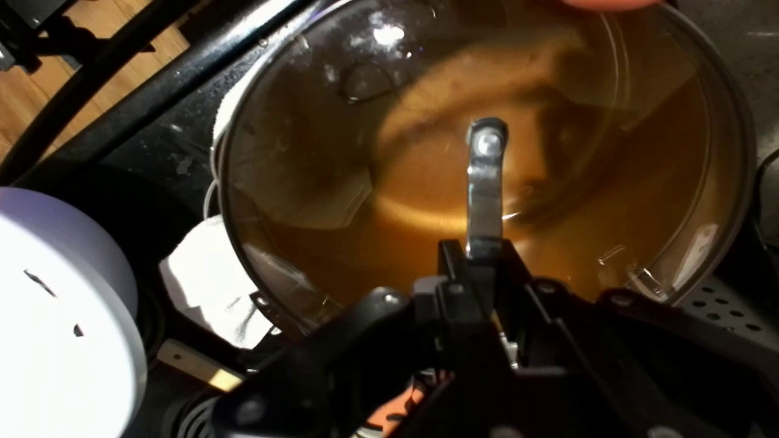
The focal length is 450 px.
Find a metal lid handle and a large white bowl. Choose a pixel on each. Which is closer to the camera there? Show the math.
Metal lid handle: pixel (484, 183), depth ≈ 16.0 cm
Large white bowl: pixel (55, 329), depth ≈ 46.6 cm
Comparison: 16.0 < 46.6
Closer to the camera: metal lid handle
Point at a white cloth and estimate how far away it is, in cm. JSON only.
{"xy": [210, 276], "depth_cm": 38.3}
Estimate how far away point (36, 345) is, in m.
0.47
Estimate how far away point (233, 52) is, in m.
0.38
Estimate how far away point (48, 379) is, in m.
0.47
